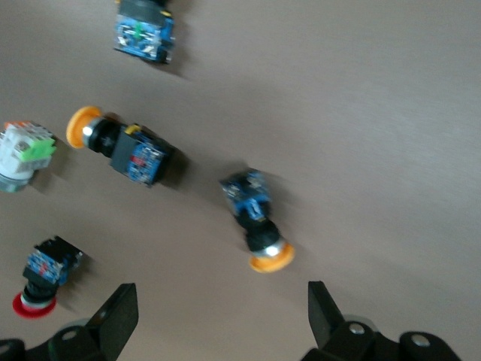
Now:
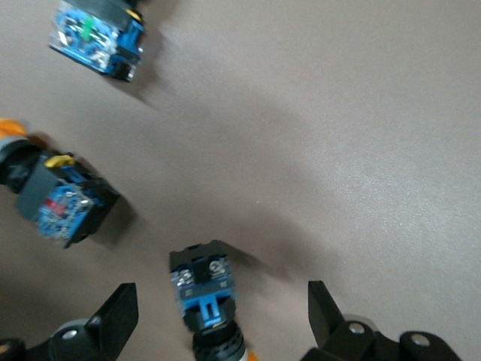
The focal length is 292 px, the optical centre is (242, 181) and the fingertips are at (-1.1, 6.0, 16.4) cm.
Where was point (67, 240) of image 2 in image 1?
[149, 182]
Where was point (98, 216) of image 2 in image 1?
[165, 163]
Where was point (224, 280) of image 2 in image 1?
[262, 190]
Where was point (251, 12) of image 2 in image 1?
out of view
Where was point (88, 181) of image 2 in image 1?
[153, 141]
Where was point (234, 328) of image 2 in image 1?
[272, 223]
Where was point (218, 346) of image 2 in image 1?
[263, 234]
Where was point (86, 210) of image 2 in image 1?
[158, 159]
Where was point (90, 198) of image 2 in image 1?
[158, 150]
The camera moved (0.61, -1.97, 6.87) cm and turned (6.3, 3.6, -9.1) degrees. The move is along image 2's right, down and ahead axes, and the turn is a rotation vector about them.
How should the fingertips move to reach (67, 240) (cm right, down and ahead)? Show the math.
Match in image 1: (149, 182)
Lens distortion: small
With the camera's turn undone = (149, 182) rotated by (-6.3, -3.6, 9.1) degrees = (126, 198)
Shift in x = 126 - 67 = 59 px
Pixels from centre = 126 - 242 = -116 px
Depth = (focal length * move right - pixels from centre * move ahead) / shift = (292 * 0.61 - (-116) * 6.87) / 59 = (178.12 - (-796.92)) / 59 = 975.04 / 59 = 16.5 cm
Right of the camera = (x - centre x) * depth / focal length = (67 - 242) * 16.5 / 292 = -9.9 cm
Down from the camera = (y - centre y) * depth / focal length = (240 - 181) * 16.5 / 292 = 3.3 cm
Offset = (right, down, depth) - fingertips = (-9.9, 3.3, 16.5) - (-1.1, 6.0, 16.4) = (-8.8, -2.7, 0.1) cm
Between the fingers? no
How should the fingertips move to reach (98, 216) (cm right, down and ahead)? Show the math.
Match in image 1: (165, 163)
Lens distortion: small
With the camera's turn undone = (165, 163) rotated by (-6.3, -3.6, 9.1) degrees = (147, 181)
Shift in x = 147 - 98 = 49 px
Pixels from centre = 147 - 242 = -95 px
Depth = (focal length * move right - pixels from centre * move ahead) / shift = (292 * 0.61 - (-95) * 6.87) / 49 = (178.12 - (-652.65)) / 49 = 830.77 / 49 = 17.0 cm
Right of the camera = (x - centre x) * depth / focal length = (98 - 242) * 17.0 / 292 = -8.4 cm
Down from the camera = (y - centre y) * depth / focal length = (216 - 181) * 17.0 / 292 = 2.0 cm
Offset = (right, down, depth) - fingertips = (-8.4, 2.0, 17.0) - (-1.1, 6.0, 16.4) = (-7.3, -4.0, 0.6) cm
Between the fingers? no
